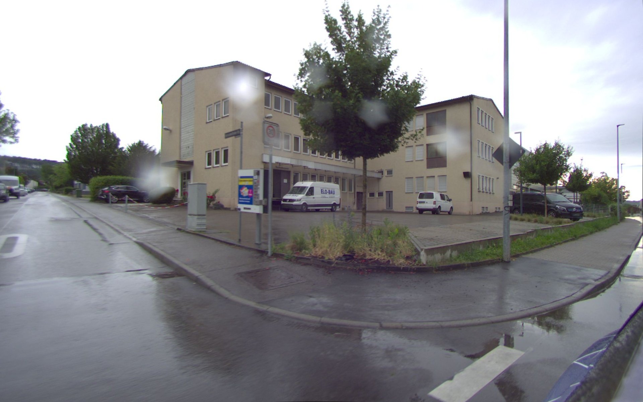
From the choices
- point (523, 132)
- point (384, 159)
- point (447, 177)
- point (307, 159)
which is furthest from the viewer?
point (384, 159)

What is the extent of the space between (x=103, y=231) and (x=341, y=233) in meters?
8.39

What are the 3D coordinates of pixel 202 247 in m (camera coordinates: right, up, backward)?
(-2.71, -1.15, -7.83)

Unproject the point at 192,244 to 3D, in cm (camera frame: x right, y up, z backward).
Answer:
(-310, -114, -824)

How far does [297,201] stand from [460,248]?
1886 cm

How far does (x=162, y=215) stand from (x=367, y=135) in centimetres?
1331

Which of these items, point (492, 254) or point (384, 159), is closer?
point (492, 254)

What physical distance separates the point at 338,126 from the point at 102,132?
59.1 m

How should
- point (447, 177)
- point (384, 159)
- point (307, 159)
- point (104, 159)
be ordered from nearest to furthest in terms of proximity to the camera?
point (307, 159) → point (447, 177) → point (384, 159) → point (104, 159)

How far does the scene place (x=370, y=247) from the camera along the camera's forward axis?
280 inches

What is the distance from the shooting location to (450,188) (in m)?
34.0

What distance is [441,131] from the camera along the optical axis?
3477 centimetres

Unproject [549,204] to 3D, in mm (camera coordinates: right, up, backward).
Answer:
(14113, -440, -20229)

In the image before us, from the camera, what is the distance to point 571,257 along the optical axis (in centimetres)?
929

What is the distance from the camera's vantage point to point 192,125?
29.2 metres

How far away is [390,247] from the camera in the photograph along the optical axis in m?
7.44

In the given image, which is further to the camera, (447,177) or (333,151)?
(447,177)

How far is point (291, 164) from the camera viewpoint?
31.5 metres

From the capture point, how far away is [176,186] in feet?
101

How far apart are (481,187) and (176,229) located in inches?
1226

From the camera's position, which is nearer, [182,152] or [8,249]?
[8,249]

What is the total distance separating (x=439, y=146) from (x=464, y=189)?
5124mm

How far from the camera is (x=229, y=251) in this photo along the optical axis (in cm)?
747
